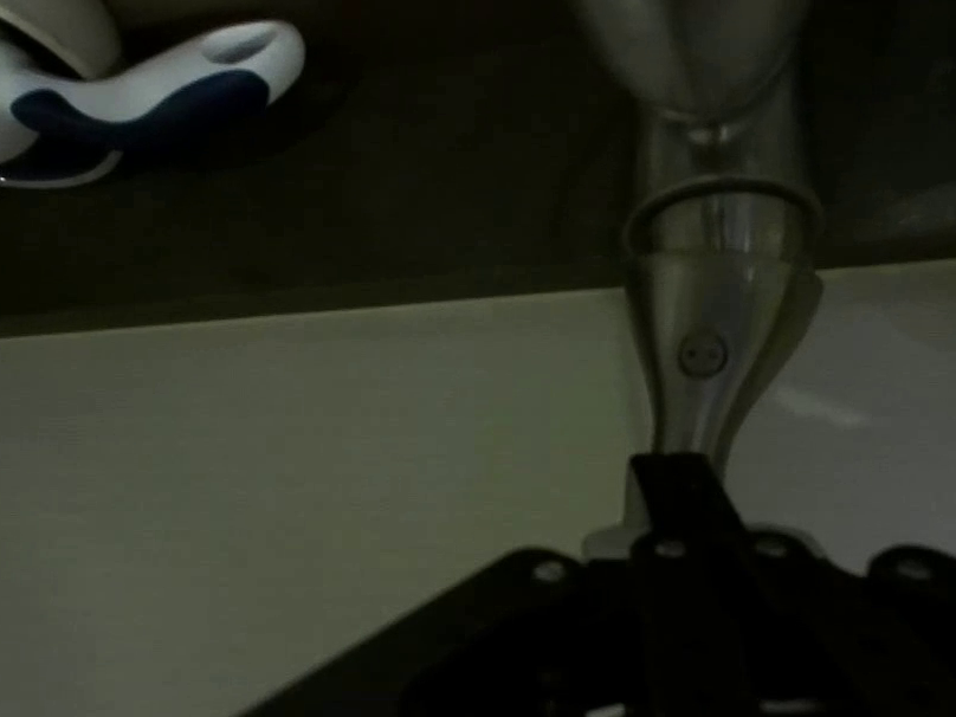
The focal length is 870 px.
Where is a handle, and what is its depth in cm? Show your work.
Pixel: (220, 75)
Opposite edges: (20, 122), (302, 64)
Span in pixels = sqrt((302 - 20)^2 + (122 - 64)^2) = 288 px
Physical span ≈ 10.6 cm
Distance from the camera = focal length * physical span / span in pixels = 870 * 10.6 / 288 = 32.0 cm
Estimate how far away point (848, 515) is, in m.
0.293
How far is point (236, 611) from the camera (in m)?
0.341
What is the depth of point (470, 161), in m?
0.353
